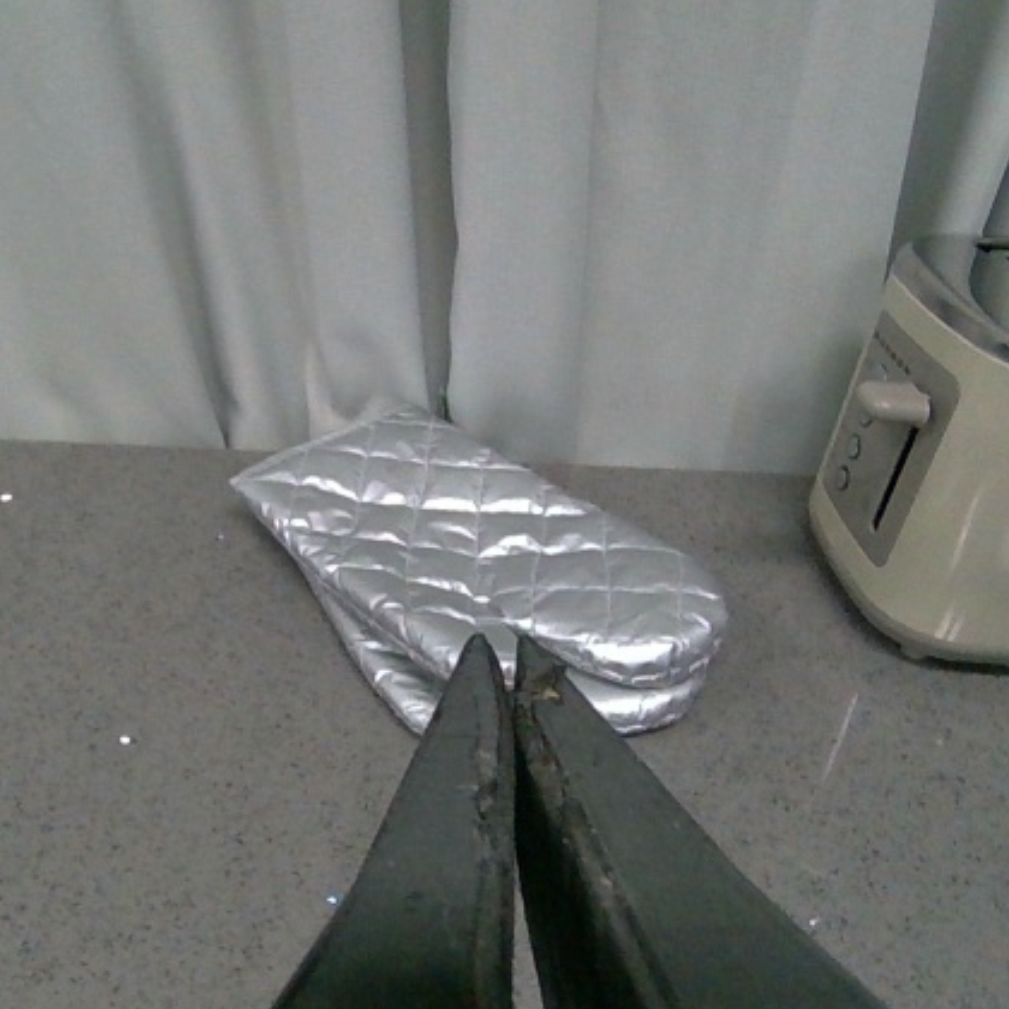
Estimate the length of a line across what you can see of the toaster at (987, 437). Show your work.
Physical span ≈ 21.8 cm
Opposite edges: (987, 241), (987, 661)
Span in pixels = 661 - 241 = 420 px
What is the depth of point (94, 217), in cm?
57.2
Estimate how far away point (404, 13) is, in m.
0.516
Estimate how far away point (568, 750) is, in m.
0.079
